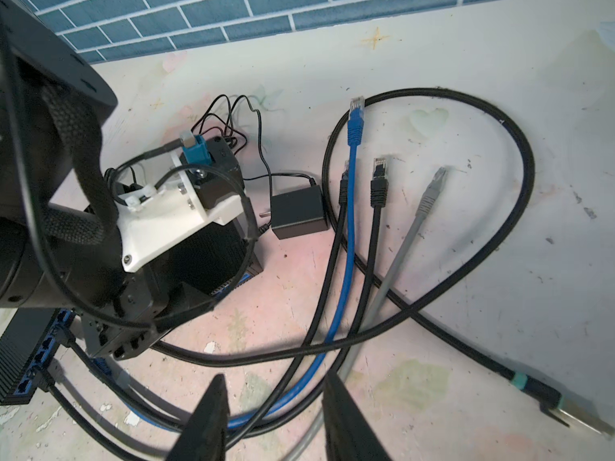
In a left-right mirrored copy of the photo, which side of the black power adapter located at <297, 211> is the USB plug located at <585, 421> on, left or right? left
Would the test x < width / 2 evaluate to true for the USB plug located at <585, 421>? no
